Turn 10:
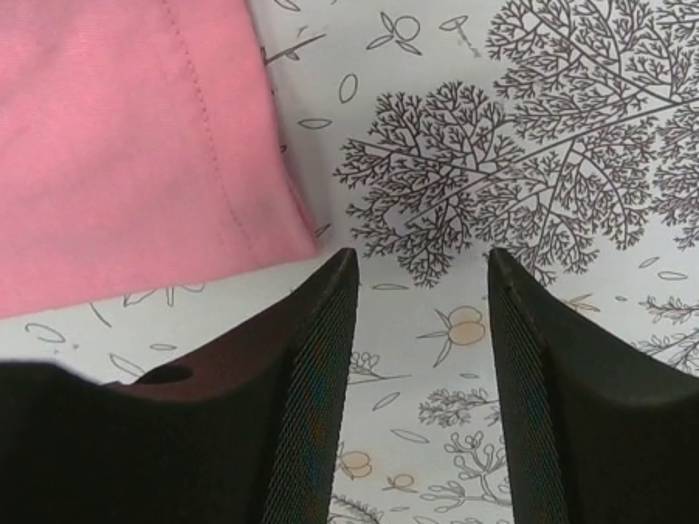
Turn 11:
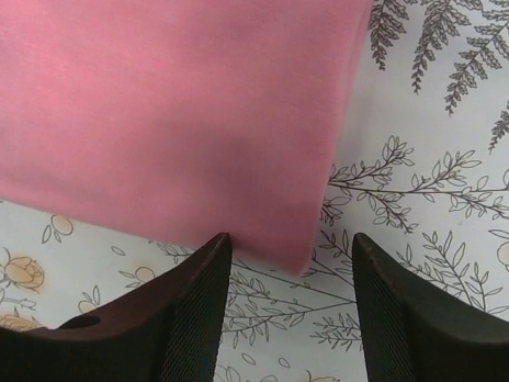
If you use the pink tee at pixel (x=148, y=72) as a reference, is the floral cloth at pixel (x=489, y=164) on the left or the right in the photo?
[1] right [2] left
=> [1]
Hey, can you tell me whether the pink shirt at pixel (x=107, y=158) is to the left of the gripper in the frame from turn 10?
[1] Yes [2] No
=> [1]
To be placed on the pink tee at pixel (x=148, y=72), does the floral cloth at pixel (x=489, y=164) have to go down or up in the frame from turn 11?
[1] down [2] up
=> [2]
